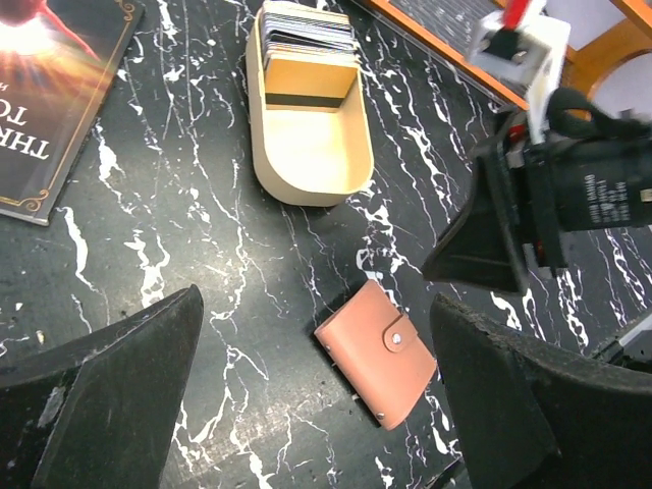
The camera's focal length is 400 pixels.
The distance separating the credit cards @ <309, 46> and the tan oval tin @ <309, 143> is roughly 8.3 centimeters.
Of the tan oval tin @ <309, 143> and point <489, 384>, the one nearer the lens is point <489, 384>.
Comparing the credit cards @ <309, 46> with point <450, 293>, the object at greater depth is point <450, 293>.
